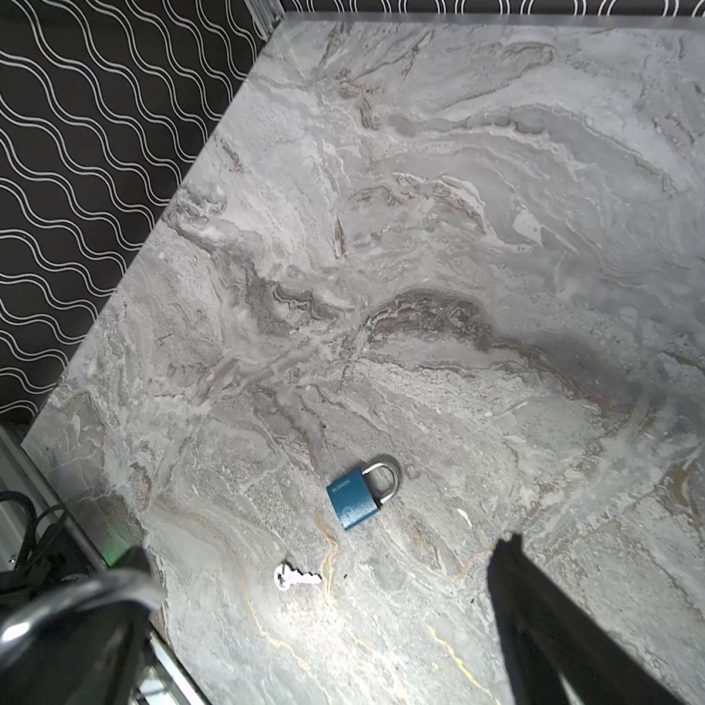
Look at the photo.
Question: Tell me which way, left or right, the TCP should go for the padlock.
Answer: right

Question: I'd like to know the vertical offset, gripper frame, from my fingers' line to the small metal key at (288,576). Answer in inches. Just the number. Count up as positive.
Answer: -9.3

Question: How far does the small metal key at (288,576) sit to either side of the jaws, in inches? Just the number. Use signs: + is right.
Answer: -1.0

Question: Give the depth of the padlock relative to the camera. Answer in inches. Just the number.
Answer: 13.1

